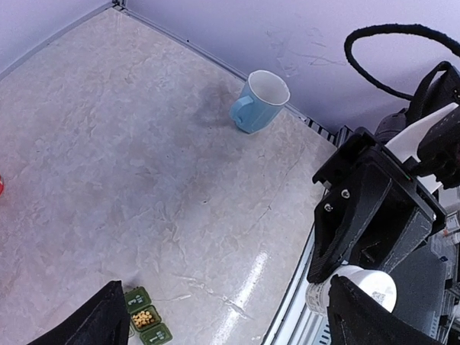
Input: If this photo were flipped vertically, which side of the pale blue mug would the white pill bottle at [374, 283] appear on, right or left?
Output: Right
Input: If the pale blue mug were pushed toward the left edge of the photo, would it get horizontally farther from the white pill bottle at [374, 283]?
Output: Yes
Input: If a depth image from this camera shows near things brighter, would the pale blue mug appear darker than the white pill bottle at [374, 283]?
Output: Yes
